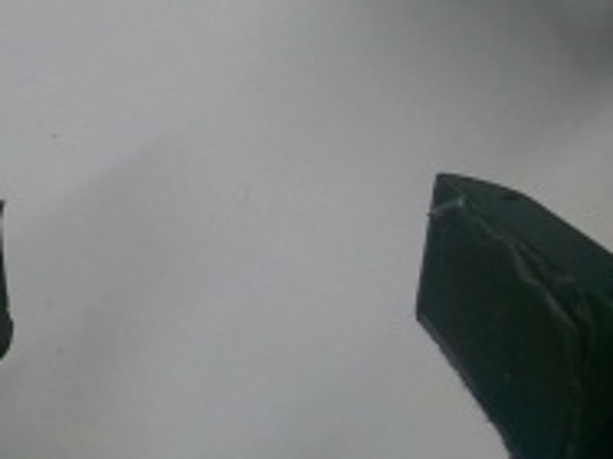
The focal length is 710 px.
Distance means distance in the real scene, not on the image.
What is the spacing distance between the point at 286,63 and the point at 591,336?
6.13 inches

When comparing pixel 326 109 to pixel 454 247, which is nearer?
pixel 454 247

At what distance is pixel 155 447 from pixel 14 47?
107mm

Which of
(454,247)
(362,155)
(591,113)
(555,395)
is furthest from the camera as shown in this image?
(591,113)

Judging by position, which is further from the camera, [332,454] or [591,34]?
[591,34]

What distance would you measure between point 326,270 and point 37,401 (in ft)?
0.276

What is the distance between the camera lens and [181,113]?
19.2cm

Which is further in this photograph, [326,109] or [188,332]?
[326,109]

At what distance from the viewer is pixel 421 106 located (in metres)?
0.242

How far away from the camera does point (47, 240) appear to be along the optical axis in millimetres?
157

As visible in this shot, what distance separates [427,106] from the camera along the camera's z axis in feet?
0.801

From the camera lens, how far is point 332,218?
0.203 m

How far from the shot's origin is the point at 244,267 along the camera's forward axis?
0.594ft

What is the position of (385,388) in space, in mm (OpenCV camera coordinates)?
(19, 40, 187)

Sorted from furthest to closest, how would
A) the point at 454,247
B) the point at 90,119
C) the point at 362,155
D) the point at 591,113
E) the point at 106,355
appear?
the point at 591,113 > the point at 362,155 > the point at 90,119 > the point at 106,355 > the point at 454,247

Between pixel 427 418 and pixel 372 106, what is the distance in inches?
3.78

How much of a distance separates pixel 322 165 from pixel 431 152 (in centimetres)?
4.3

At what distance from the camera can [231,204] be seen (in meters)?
0.187

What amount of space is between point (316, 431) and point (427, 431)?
0.107 feet

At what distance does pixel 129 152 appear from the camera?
0.585 feet

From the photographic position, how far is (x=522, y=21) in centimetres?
29.3

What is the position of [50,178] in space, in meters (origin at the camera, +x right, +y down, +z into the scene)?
(-0.061, -0.012, 0.164)

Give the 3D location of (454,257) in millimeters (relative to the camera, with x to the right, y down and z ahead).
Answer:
(21, 4, 109)
